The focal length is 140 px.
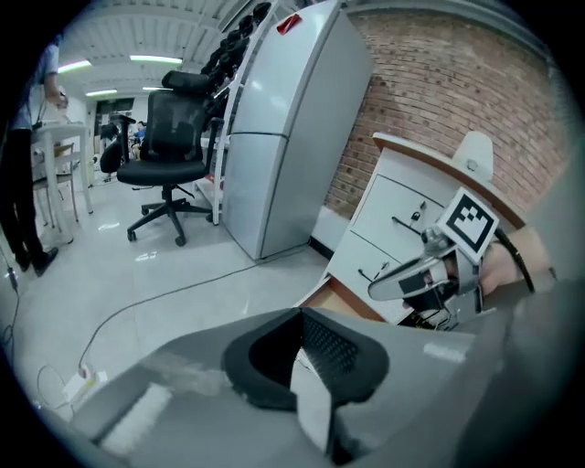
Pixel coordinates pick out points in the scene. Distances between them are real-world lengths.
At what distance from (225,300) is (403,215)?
2.405 ft

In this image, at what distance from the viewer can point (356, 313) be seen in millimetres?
525

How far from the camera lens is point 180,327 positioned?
37.2 centimetres

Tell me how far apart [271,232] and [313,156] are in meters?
0.470

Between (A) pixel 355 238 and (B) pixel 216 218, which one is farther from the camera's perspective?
(B) pixel 216 218

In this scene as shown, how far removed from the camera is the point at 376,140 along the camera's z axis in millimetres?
292

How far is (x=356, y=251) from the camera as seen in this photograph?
16.89 inches

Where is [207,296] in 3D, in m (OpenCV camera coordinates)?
(-0.393, 0.268, 0.525)

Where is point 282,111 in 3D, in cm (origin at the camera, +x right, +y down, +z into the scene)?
(-4.9, -49.9, 43.3)

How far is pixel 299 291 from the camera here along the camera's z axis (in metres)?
0.718

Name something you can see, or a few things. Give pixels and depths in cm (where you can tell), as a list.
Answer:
- brick wall [430, 91]
- black swivel chair [169, 136]
- tall grey cabinet [283, 136]: 47.6 cm

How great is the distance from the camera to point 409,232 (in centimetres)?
31.7

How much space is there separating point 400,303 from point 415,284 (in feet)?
1.151

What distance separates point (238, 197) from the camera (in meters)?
0.761

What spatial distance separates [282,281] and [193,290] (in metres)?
0.453

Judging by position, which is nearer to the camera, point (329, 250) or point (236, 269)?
point (236, 269)

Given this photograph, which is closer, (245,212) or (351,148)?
(245,212)

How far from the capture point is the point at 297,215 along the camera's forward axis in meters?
0.845
